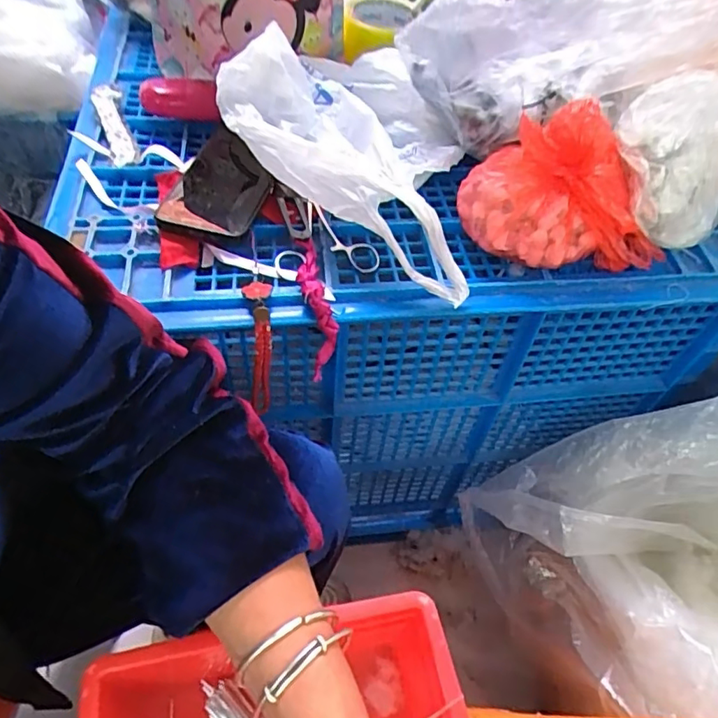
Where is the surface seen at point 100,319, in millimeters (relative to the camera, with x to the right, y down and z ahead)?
(-140, -21, 298)

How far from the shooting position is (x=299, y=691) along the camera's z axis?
0.27m

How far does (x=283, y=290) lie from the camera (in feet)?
1.47

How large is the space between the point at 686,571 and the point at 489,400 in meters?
0.29

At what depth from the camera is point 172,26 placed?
0.57 meters

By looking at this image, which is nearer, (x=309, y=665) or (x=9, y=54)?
(x=309, y=665)

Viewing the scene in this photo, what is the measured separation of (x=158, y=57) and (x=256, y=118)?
264mm

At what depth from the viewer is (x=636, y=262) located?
1.520ft

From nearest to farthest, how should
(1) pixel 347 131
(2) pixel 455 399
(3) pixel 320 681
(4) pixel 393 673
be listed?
(3) pixel 320 681 → (4) pixel 393 673 → (1) pixel 347 131 → (2) pixel 455 399

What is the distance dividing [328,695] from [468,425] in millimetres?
384

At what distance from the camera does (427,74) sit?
0.49 meters

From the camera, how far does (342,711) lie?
265 mm

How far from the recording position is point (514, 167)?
1.471 feet

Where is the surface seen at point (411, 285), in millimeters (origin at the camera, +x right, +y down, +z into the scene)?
(43, -60, 451)

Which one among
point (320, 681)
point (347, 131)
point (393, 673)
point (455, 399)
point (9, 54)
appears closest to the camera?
point (320, 681)

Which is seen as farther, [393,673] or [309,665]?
[393,673]

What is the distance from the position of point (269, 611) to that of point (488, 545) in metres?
0.41

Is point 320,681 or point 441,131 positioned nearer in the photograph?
point 320,681

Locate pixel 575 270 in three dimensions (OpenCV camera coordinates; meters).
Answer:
(0.189, -0.077, 0.478)

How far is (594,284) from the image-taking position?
1.543 feet

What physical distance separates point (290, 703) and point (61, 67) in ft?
2.82

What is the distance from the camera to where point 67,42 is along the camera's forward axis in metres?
0.76

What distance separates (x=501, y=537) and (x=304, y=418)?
27.2 centimetres
